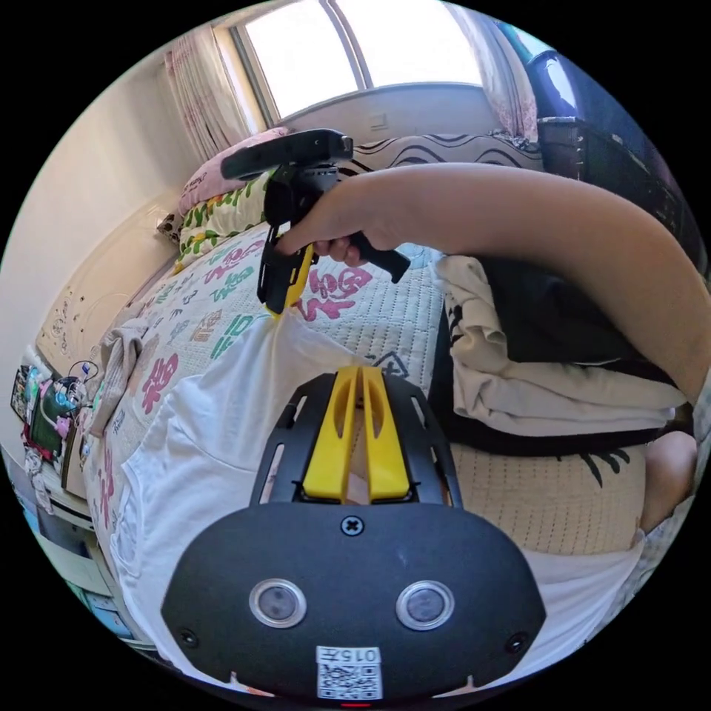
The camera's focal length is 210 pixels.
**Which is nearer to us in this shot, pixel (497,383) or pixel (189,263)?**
Pixel (497,383), it seems.

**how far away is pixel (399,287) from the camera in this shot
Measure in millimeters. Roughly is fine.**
I'd say 275 mm.

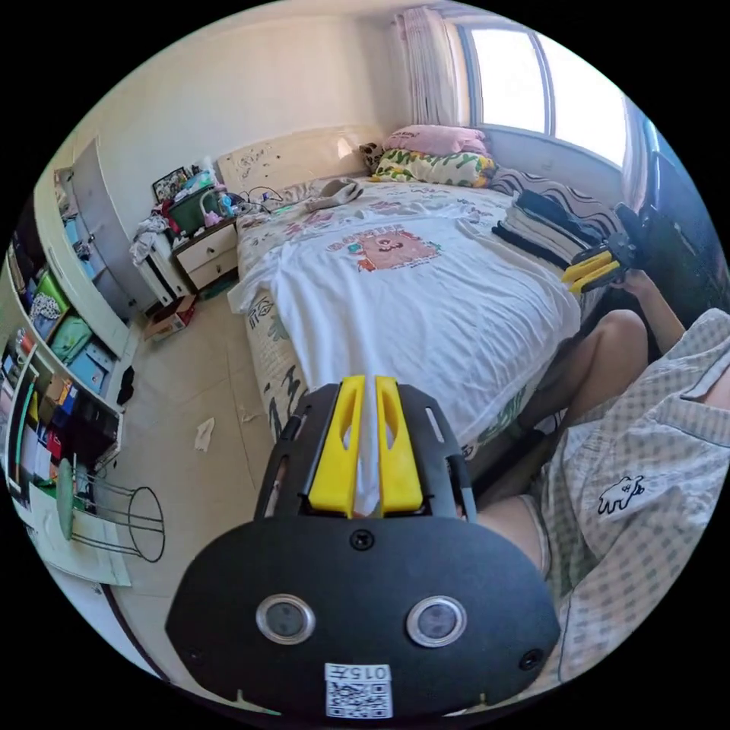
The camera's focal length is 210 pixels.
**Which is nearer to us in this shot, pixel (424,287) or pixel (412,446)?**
Pixel (412,446), it seems.

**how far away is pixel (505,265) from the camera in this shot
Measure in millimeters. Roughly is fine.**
I'd say 403 mm.

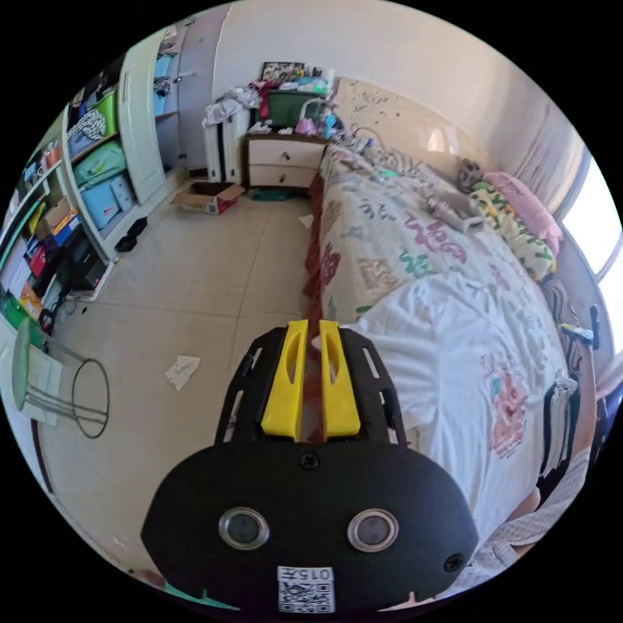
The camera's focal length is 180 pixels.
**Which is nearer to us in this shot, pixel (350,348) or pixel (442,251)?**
Pixel (350,348), it seems.

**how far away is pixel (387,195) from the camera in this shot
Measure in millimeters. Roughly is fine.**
I'd say 605 mm.

